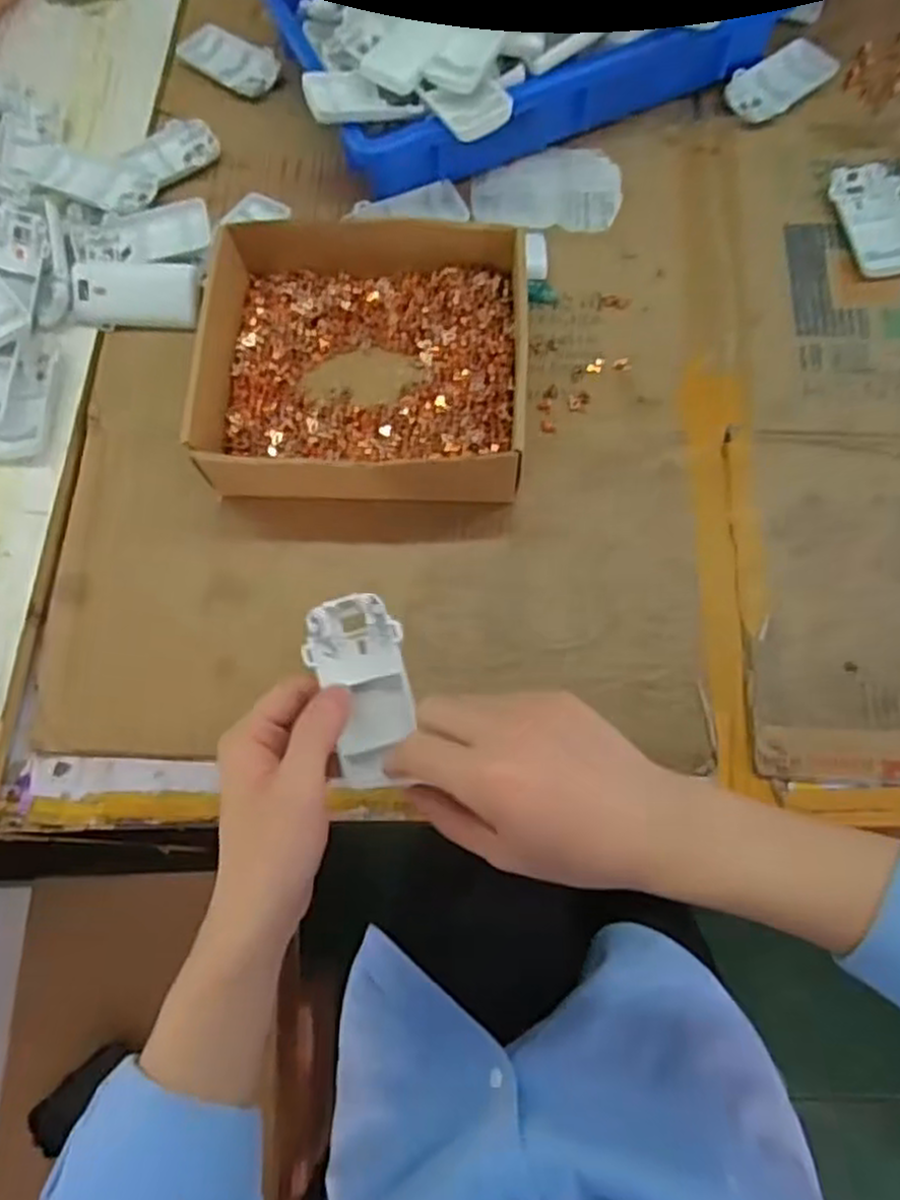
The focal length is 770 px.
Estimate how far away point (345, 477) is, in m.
0.500
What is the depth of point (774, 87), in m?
0.613
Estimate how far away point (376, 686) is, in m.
0.380
